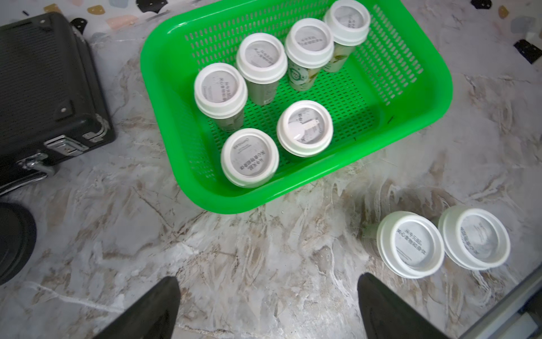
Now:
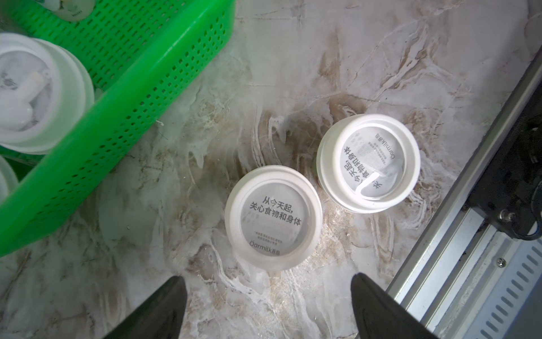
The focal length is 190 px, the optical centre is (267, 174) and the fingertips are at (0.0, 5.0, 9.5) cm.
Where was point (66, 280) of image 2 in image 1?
[233, 227]
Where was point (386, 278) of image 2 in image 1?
[451, 336]
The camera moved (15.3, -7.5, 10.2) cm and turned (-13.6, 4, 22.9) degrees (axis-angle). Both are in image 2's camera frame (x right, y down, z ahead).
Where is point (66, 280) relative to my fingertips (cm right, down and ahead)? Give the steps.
In image 1: (233, 227)
Lens distortion: small
Without the rotation = (233, 227) rotated by (13.6, -4, -22.9) degrees = (235, 193)
Shift in x = 235 - 66 = 169 px
Pixels from centre = 235 - 267 = -32 px
Depth = (focal length · move right - pixels from centre · move ahead) / shift = (190 · 15.3 - (-32) · 10.2) / 169 = (2907 - (-326.4)) / 169 = 3233.4 / 169 = 19.1 cm
Right of the camera ≈ -20.3 cm
Down from the camera ≈ 9.9 cm
Offset = (right, down, depth) - fingertips = (-20.3, 9.9, 19.1) - (0.0, 5.0, 9.5) = (-20.3, 4.9, 9.6) cm
Is that point where the fingertips would close? no
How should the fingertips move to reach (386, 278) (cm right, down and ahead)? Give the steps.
In image 1: (451, 336)
Lens distortion: small
Without the rotation = (451, 336) rotated by (13.6, -4, -22.9) degrees = (441, 200)
Shift in y = 200 - 278 = -78 px
Pixels from centre = 200 - 174 = 26 px
Depth = (focal length · move down - pixels from centre · move ahead) / shift = (190 · (-7.5) - 26 · 10.2) / (-78) = (-1425 - 265.2) / (-78) = -1690.2 / (-78) = 21.7 cm
Right of the camera ≈ 13.6 cm
Down from the camera ≈ 11.0 cm
Offset = (right, down, depth) - fingertips = (13.6, 11.0, 21.7) - (0.0, 5.0, 9.5) = (13.6, 6.0, 12.2) cm
Is that point where the fingertips would close? no
